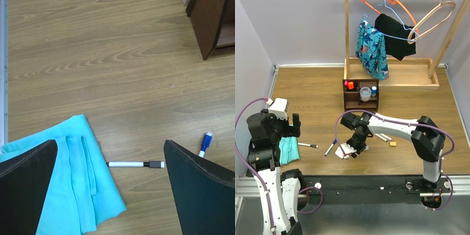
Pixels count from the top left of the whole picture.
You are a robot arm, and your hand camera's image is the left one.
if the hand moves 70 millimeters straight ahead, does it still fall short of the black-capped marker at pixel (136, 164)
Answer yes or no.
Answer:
yes
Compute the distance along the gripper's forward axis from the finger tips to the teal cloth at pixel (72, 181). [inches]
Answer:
Still 2 inches.
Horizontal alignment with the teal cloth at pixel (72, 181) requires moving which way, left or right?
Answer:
Confirmed: left.
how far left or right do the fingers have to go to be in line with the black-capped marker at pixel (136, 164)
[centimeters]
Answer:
Maybe 4 centimeters to the right.
